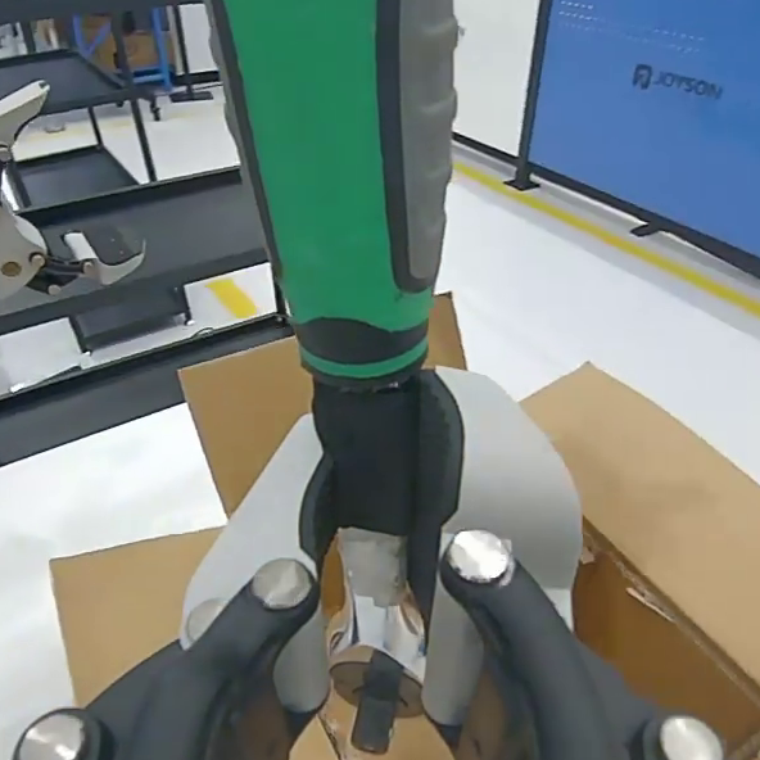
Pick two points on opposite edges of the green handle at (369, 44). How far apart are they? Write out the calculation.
Actual size: about 2.7 cm
Edges: (214, 50), (454, 42)
Apparent size = sqrt((454 - 214)^2 + (50 - 42)^2) = 240 px
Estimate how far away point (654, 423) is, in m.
0.498
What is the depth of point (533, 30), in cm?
271.5
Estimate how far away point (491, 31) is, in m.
2.907
